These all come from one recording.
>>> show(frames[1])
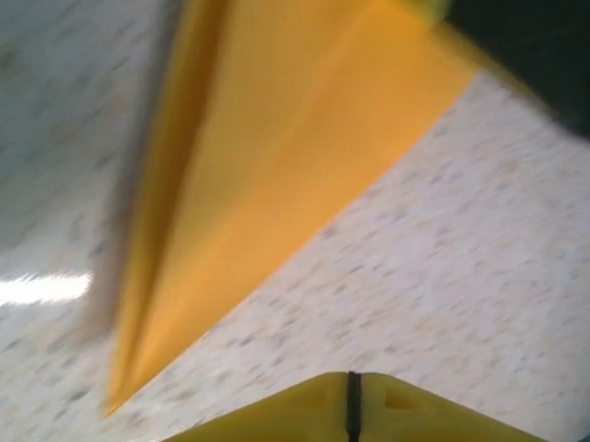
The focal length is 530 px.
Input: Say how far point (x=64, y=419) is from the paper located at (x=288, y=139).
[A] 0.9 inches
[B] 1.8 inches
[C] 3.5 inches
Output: C
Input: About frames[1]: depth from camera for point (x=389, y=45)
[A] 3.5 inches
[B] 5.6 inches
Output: B
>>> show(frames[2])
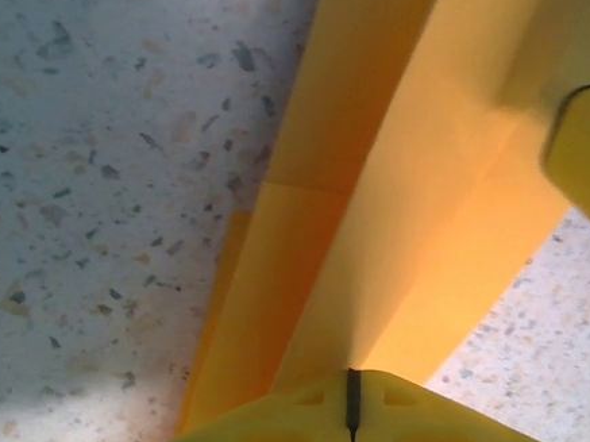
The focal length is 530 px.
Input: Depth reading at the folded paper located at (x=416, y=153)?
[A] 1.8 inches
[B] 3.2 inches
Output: B
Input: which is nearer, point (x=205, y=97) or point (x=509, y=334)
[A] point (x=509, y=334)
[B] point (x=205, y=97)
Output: B
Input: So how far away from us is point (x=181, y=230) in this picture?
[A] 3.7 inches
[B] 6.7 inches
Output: A
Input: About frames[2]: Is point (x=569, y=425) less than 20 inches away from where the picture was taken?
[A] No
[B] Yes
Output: B
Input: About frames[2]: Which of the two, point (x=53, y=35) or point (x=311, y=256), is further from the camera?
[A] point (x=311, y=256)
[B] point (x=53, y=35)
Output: A
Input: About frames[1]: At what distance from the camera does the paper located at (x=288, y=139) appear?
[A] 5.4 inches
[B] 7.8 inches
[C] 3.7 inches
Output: A
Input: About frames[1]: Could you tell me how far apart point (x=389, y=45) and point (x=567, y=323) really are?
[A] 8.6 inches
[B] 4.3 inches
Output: A
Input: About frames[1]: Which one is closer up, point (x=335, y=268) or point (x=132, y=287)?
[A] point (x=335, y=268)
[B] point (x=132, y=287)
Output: B
